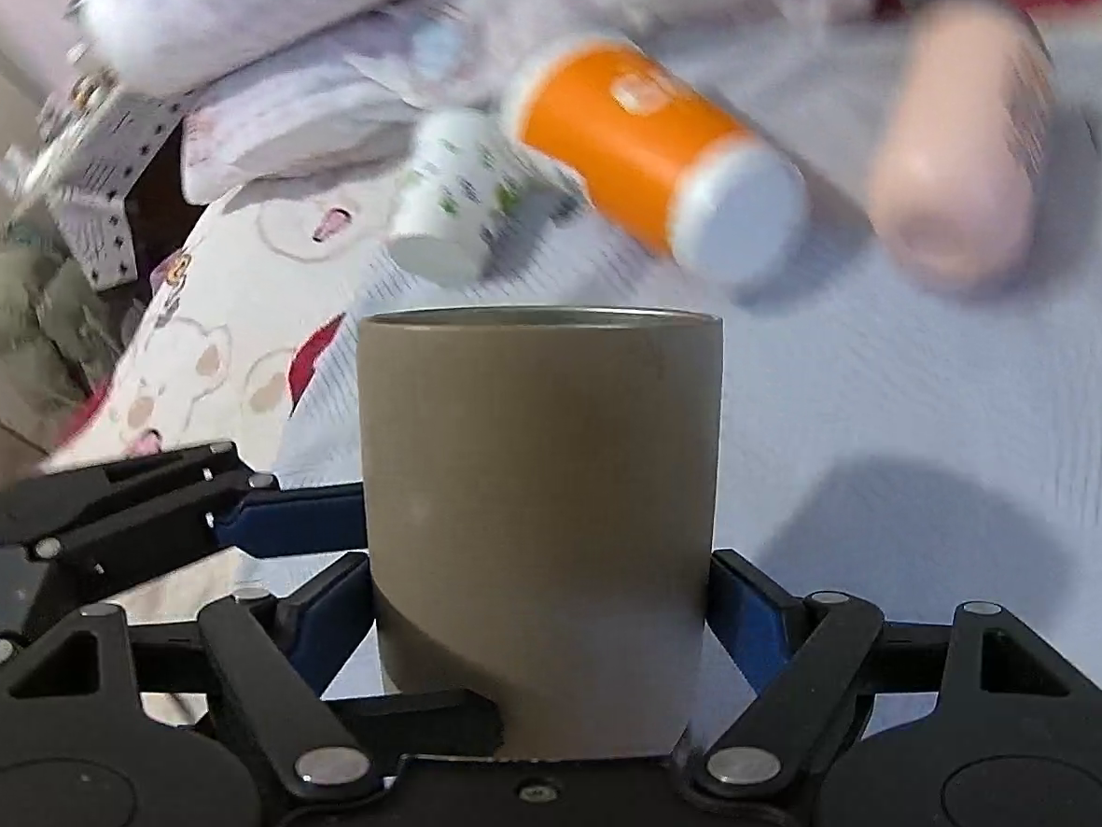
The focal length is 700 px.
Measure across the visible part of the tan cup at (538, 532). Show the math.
Physical span ≈ 6.0 cm
Edges: (368, 528), (711, 538)
Apparent span = √((711 - 368)² + (538 - 528)²) = 343 px
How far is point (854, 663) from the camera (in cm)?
7.6
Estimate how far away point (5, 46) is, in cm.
167.3
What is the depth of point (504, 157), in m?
0.35
